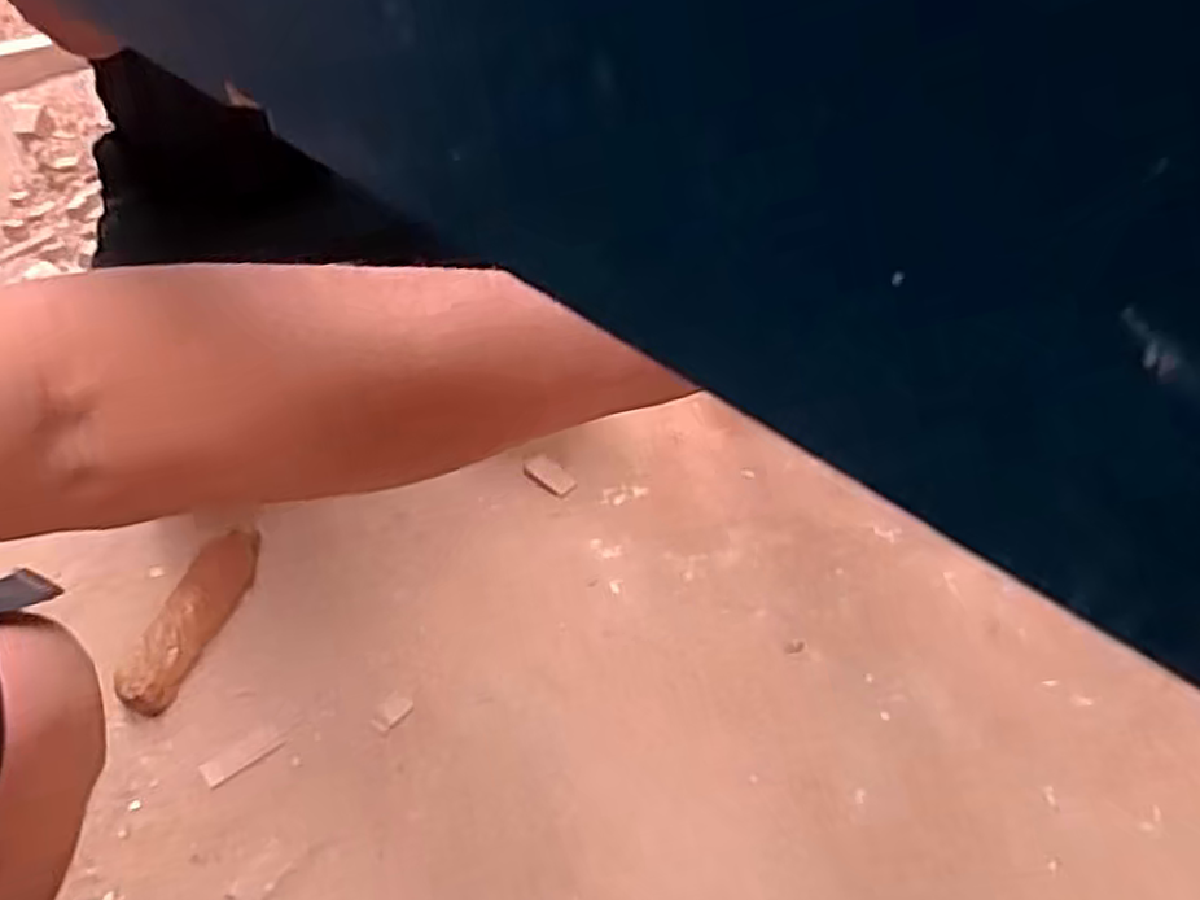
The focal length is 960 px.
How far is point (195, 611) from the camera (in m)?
0.988
